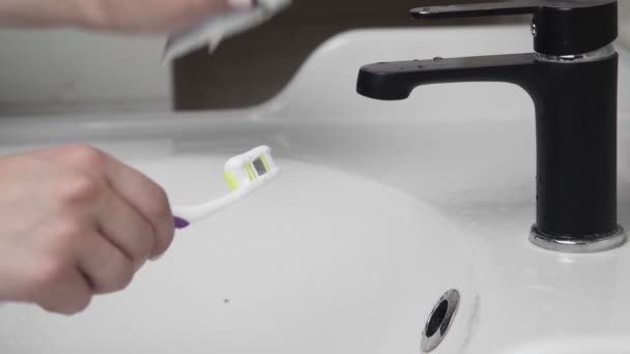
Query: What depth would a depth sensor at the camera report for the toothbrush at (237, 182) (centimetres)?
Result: 84.2 cm
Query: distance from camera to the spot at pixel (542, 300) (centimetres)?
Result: 80.5 cm
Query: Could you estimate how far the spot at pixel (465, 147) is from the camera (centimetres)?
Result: 109.8 cm
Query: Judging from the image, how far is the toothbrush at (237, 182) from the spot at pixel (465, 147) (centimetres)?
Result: 30.1 cm
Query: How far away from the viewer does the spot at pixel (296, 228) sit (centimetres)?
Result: 105.7 cm
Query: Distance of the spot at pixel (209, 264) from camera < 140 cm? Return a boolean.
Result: True
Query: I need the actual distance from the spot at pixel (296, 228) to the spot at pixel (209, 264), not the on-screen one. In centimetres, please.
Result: 6.9 cm
